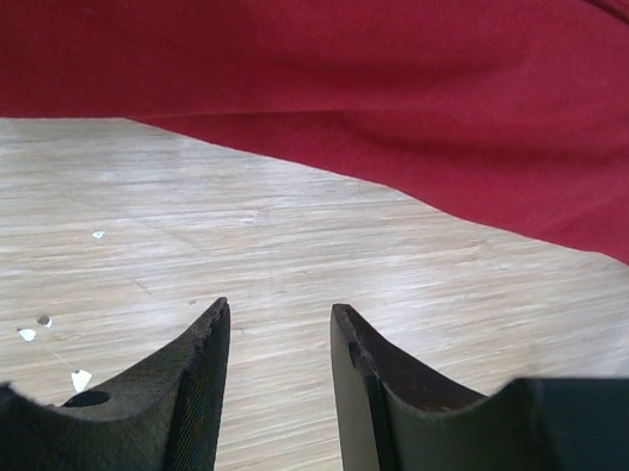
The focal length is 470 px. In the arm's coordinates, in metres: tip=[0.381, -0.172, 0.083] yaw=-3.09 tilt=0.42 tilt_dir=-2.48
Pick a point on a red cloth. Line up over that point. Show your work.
Red cloth: pixel (500, 91)
Going straight down, the gripper lands at: (228, 201)
Offset right in the image ≈ 0.123 m
Offset up in the image ≈ 0.038 m
Image right, in the arm's axes = (cos(yaw), sin(yaw)) = (cos(-3.09), sin(-3.09)) = (-0.999, -0.052)
Image up, in the arm's axes = (-sin(yaw), cos(yaw)) = (0.052, -0.999)
Move = offset right · image right + offset up · image up = 0.123 · (-0.999, -0.052) + 0.038 · (0.052, -0.999) = (-0.121, -0.044) m
New position = tip + move = (0.381, -0.172) + (-0.121, -0.044) = (0.260, -0.216) m
Length of the move = √((-0.121)² + (-0.044)²) = 0.129 m
Lined up already (within 0.02 m)? 0.129 ≥ 0.02, so no
